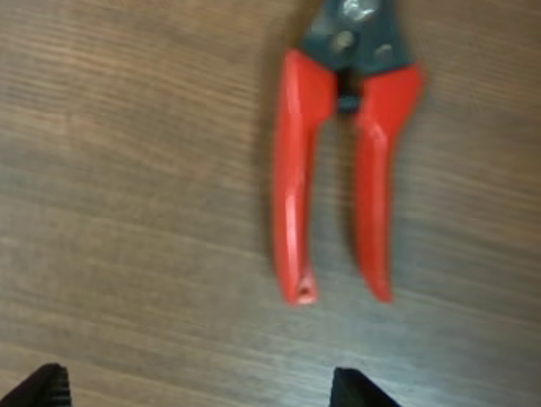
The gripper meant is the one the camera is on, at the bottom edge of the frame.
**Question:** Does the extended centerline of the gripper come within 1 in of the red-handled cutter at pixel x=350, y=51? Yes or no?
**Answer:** No.

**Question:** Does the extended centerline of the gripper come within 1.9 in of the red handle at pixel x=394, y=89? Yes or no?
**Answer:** No.

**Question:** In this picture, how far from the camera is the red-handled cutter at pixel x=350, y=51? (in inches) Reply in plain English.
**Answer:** The depth of the red-handled cutter at pixel x=350, y=51 is 7.5 in.

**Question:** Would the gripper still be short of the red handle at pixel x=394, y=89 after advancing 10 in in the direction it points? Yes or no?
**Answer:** No.

